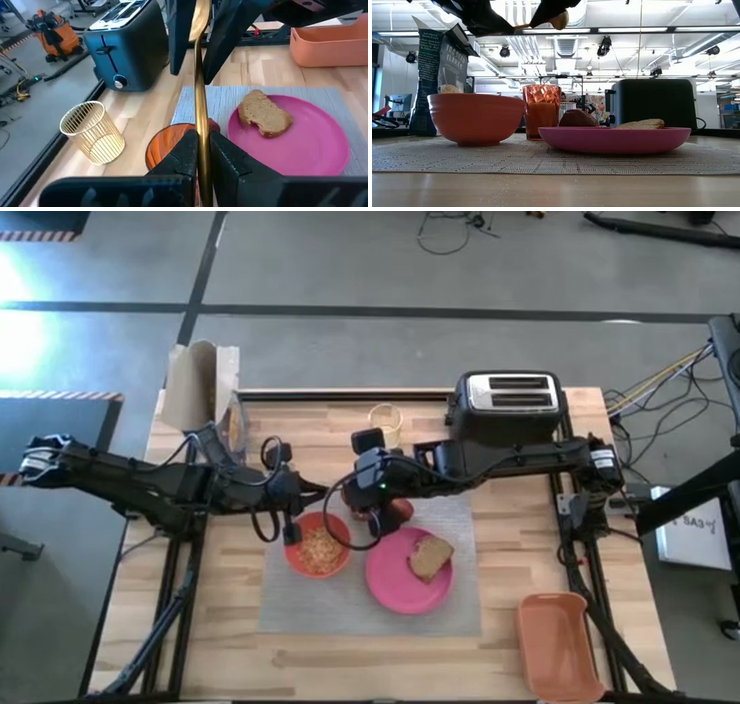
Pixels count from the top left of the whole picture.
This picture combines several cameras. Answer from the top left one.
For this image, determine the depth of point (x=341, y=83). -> Approx. 42.8 cm
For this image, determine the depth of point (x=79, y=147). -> Approx. 33.2 cm
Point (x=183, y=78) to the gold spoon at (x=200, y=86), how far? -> Approx. 41.8 cm
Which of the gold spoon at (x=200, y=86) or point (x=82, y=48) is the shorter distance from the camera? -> The gold spoon at (x=200, y=86)
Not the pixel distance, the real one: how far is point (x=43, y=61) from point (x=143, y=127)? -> Approx. 304.5 cm
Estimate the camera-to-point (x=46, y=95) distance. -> Approx. 206.2 cm
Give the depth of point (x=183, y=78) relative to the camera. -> Approx. 52.9 cm
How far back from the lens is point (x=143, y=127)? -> Approx. 42.2 cm
